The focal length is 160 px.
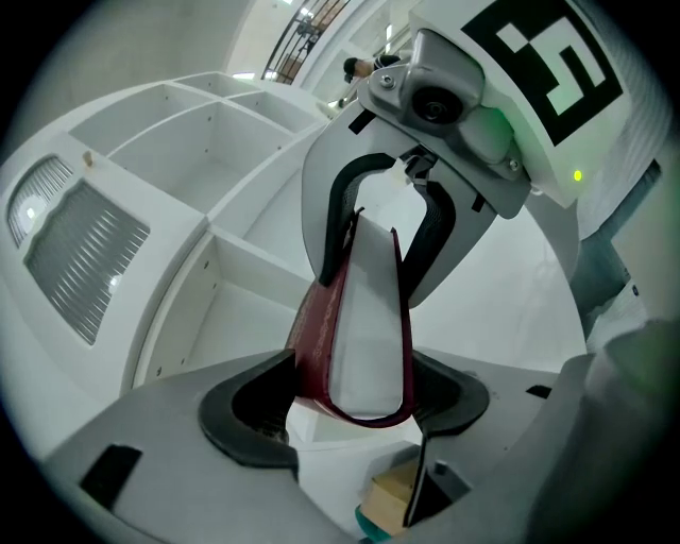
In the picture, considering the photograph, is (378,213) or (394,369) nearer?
(394,369)

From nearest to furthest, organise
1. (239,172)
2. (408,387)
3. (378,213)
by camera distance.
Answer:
(408,387) < (239,172) < (378,213)

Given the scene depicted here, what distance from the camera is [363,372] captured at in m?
0.064

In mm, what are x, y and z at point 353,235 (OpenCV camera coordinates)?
(8, -28, 125)

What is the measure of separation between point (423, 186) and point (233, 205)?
317 millimetres

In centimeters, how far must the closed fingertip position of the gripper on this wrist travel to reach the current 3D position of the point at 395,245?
9.1

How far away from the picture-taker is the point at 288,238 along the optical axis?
0.563m

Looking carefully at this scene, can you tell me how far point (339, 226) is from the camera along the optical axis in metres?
0.112

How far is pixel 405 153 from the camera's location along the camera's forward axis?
0.078m

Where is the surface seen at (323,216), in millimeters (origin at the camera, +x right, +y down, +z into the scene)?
(-13, -36, 102)

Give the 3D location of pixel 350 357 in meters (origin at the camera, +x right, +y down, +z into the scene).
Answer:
(0.003, 0.039, 0.067)

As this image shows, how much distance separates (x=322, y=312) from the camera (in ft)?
0.323

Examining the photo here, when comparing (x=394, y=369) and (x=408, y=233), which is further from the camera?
(x=408, y=233)

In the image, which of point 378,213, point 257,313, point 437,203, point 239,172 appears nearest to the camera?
point 437,203

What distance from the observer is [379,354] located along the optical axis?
73 mm

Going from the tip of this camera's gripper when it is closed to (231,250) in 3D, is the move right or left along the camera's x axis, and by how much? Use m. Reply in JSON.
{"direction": "left", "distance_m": 0.193}

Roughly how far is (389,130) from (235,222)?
14.56 inches

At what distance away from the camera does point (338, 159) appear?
0.279 feet

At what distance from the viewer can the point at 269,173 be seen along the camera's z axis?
355 mm

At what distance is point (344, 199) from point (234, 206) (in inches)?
10.93

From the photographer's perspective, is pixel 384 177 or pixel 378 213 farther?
pixel 378 213

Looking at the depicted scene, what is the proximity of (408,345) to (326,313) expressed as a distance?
1.99 inches

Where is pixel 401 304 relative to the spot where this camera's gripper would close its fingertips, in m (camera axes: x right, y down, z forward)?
(0.034, -0.029, 0.004)

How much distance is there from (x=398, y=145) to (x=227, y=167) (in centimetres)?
72.1

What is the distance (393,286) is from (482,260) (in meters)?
0.424

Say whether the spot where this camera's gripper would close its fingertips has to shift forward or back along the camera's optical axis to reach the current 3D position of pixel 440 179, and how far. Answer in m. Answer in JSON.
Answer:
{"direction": "back", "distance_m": 0.032}

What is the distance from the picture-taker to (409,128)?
0.065 metres
